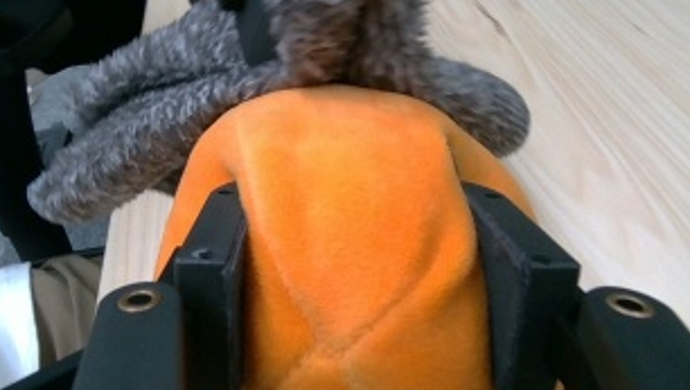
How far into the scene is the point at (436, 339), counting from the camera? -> The estimated depth of the point at (436, 339) from the camera is 7.6cm.
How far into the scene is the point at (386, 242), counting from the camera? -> The estimated depth of the point at (386, 242) from the camera is 7.7cm.
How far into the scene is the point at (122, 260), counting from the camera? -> The estimated depth of the point at (122, 260) from the camera is 24.0cm.
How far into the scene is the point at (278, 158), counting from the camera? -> The estimated depth of the point at (278, 158) from the camera is 8.2cm.
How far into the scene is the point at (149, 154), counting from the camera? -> The estimated depth of the point at (149, 154) from the camera is 12.7cm.
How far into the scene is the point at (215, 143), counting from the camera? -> The estimated depth of the point at (215, 143) from the camera is 9.1cm.
